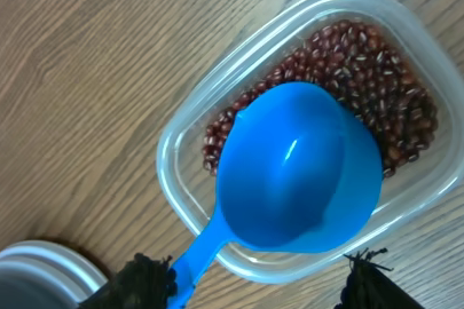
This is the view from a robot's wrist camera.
Prompt: How far left/right must the TCP travel to sit in line with the small blue scoop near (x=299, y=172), in cm?
Response: right 2.3

Prompt: How long is a straight line from the fingertips to the handle, in cm? Number only.
Response: 12.2

Prompt: Determine if the bowl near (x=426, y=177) is positioned left of the end effector.
Response: No

Prompt: What is the remaining forward travel for the fingers to reach the bowl, in cm? Number only.
Response: 8.7

Prompt: tcp to the small blue scoop along the approach axis, how far
[cm] Number only.
Response: 12.4

